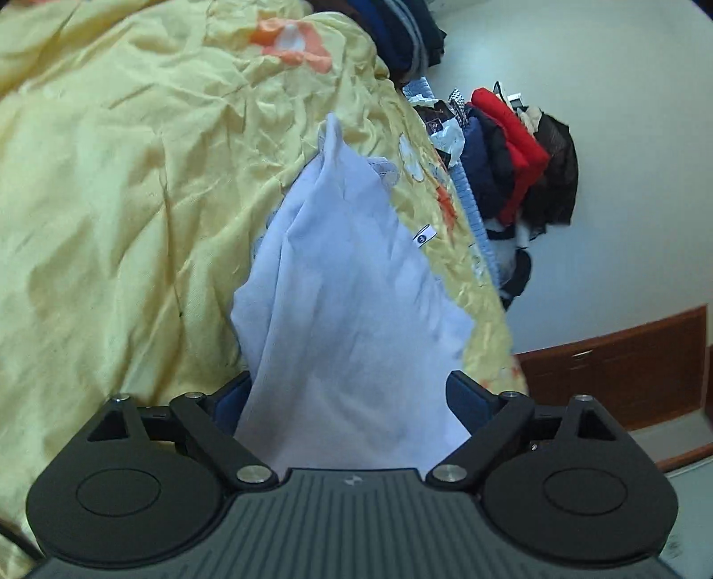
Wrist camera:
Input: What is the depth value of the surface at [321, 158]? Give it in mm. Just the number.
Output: 213
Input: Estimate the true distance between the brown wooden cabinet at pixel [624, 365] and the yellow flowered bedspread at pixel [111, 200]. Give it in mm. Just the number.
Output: 2671
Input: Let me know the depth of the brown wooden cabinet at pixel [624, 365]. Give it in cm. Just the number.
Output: 176.1
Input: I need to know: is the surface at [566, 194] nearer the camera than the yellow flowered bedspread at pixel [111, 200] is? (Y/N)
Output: N
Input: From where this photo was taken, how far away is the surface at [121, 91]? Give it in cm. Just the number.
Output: 9.5
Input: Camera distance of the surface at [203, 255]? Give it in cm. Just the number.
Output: 12.7
